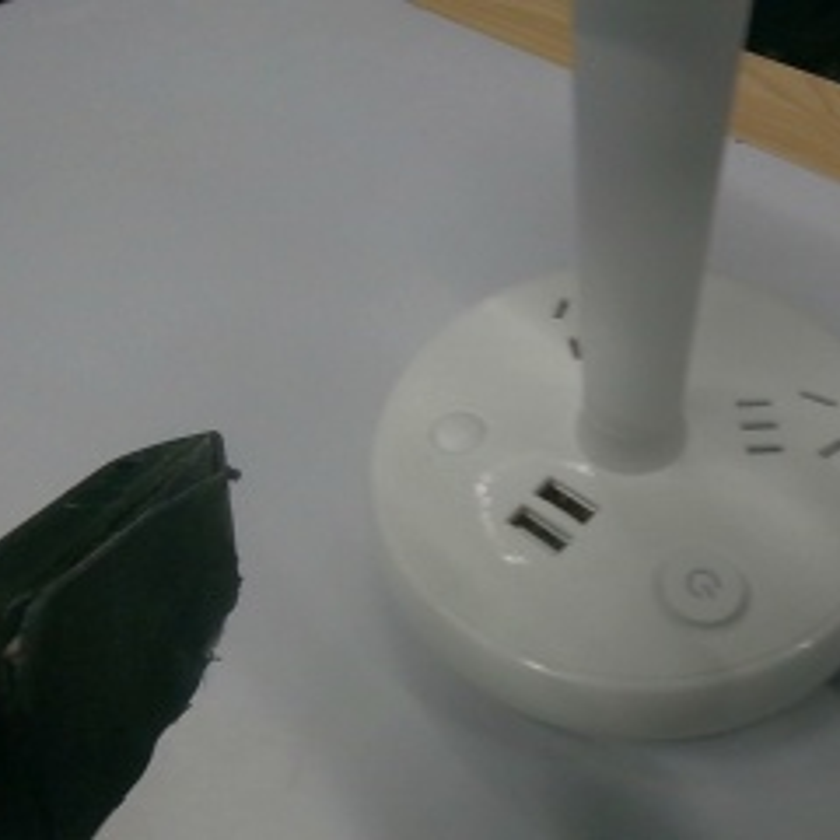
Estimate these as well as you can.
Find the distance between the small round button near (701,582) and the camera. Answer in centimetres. 14.3 centimetres
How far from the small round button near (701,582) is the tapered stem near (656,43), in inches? 3.7 inches
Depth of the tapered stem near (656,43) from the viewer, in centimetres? 9.6 centimetres
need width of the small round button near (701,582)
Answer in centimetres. 1.6 centimetres
